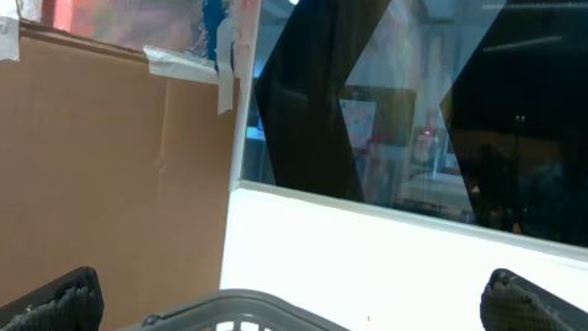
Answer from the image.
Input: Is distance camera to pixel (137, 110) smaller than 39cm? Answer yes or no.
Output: no
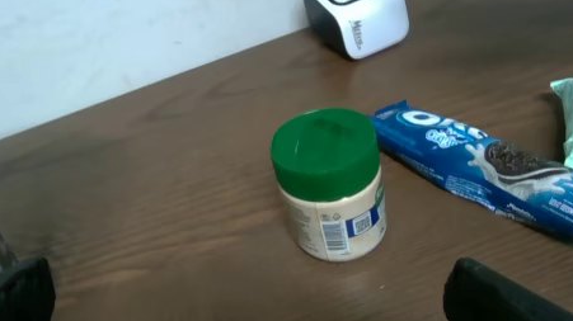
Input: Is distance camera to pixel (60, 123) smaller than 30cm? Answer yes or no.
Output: no
